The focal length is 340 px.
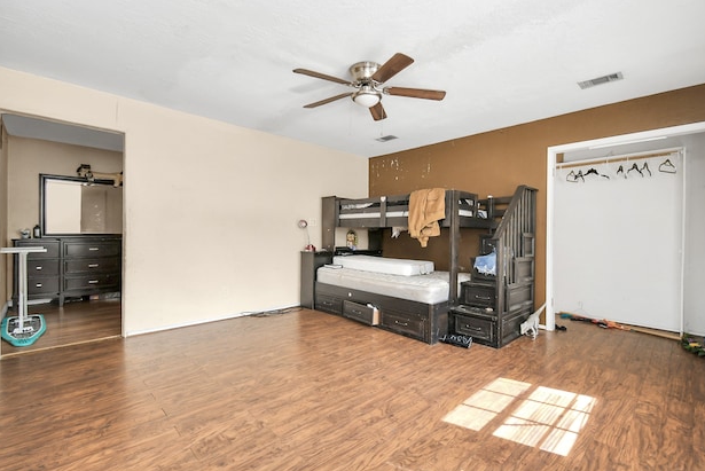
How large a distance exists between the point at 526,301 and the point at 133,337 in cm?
456

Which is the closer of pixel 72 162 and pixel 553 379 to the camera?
pixel 553 379

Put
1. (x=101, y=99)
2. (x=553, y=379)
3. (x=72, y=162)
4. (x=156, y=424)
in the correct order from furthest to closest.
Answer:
(x=72, y=162) > (x=101, y=99) > (x=553, y=379) > (x=156, y=424)

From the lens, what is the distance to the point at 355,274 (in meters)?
4.56

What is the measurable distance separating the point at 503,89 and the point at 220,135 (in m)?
3.47

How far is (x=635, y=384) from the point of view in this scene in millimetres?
2618

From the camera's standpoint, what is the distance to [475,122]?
4.38 metres

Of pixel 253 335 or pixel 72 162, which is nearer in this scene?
pixel 253 335

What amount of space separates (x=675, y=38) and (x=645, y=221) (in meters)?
2.47

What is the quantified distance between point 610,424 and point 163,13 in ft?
12.8

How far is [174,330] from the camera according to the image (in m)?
4.04

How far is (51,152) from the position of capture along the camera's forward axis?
17.5ft

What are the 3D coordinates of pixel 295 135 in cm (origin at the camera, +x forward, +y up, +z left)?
(508, 150, 86)

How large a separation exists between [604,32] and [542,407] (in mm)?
2685

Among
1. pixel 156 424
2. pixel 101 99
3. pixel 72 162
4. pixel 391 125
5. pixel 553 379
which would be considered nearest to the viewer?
pixel 156 424

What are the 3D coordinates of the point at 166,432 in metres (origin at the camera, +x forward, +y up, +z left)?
(1.99, -1.15, 1.08)

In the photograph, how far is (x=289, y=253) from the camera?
17.2ft

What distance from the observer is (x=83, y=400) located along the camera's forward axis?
2.35m

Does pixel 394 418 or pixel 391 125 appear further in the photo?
pixel 391 125

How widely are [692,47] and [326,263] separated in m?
4.51

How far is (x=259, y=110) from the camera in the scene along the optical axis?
4.04 metres

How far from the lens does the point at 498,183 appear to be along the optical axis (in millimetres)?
4637

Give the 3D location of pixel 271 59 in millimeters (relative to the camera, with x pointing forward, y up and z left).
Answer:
(2839, 1488, 684)
